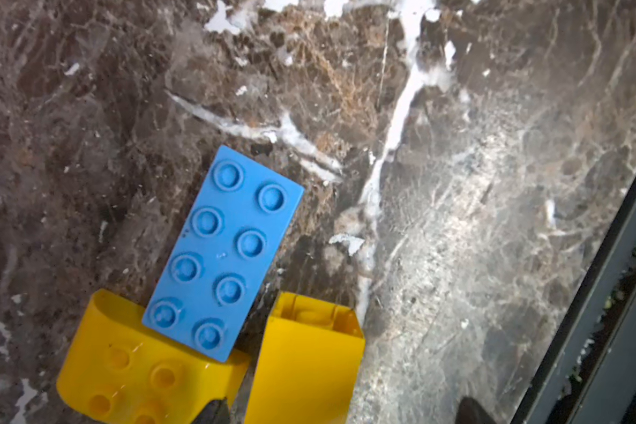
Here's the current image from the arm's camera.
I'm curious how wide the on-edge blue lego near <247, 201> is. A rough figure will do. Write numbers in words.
three centimetres

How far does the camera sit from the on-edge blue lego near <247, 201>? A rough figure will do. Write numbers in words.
twelve centimetres

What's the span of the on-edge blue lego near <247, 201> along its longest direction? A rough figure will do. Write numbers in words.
six centimetres

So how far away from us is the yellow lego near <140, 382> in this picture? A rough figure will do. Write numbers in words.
twelve centimetres

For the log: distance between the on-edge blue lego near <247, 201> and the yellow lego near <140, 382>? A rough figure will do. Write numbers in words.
seven centimetres

